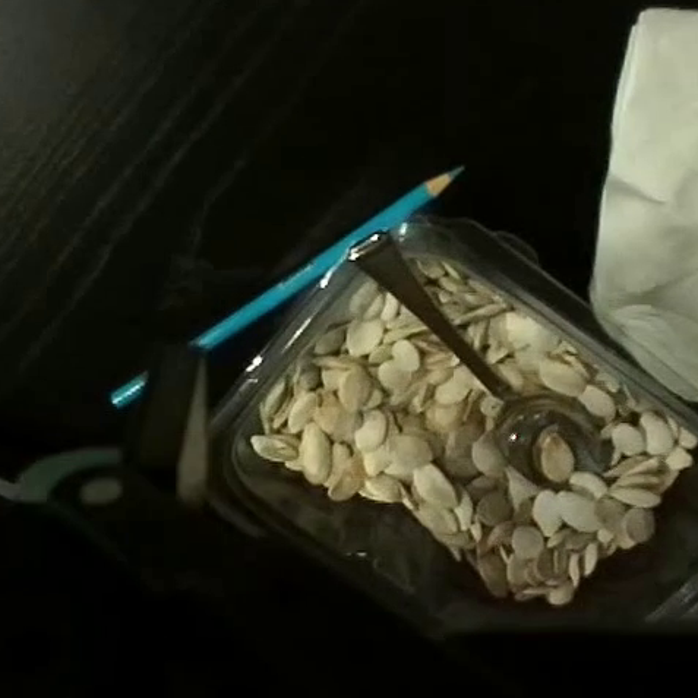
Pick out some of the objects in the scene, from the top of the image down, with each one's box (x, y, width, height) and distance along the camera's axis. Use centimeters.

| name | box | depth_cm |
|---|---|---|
| metal spoon | [348, 233, 264, 244] | 41.0 |
| pumpkin seed | [537, 430, 38, 53] | 41.8 |
| pumpkin seed | [411, 462, 47, 47] | 42.0 |
| pumpkin seed | [553, 492, 47, 42] | 41.8 |

